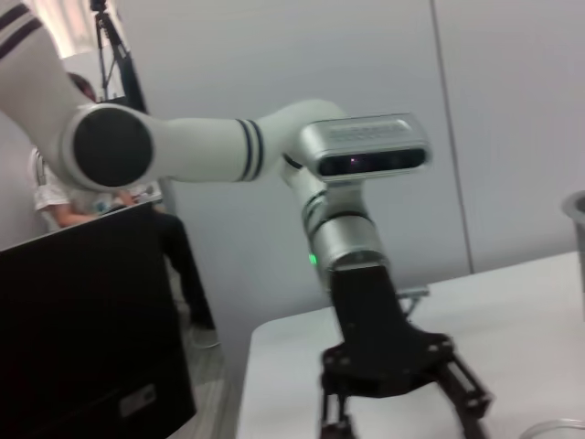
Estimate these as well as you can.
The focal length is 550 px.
<question>How far off is point (505, 227) from whoever took this picture? Say it as you would aloud.</question>
<answer>Eighty-one centimetres.</answer>
<question>I want to know how far point (305, 323) is from the camera. Say it as you would aloud.</question>
<answer>Seventy-eight centimetres.</answer>
<question>Which is the more faraway one, point (238, 334) or point (567, 362)?</question>
<answer>Point (238, 334).</answer>
<question>distance camera point (515, 293)
Say it as you would aloud.</question>
<answer>Seventy centimetres.</answer>
<question>How far does point (469, 262) lie from the point of view of this shot? Say it as you would aloud.</question>
<answer>Eighty-three centimetres.</answer>
<question>Tell me the distance between point (515, 293) and point (305, 323). Say it as you would aloud.</question>
<answer>Twenty-eight centimetres.</answer>
<question>Depth estimate for point (473, 194), please. Say it as you would aloud.</question>
<answer>Eighty centimetres.</answer>
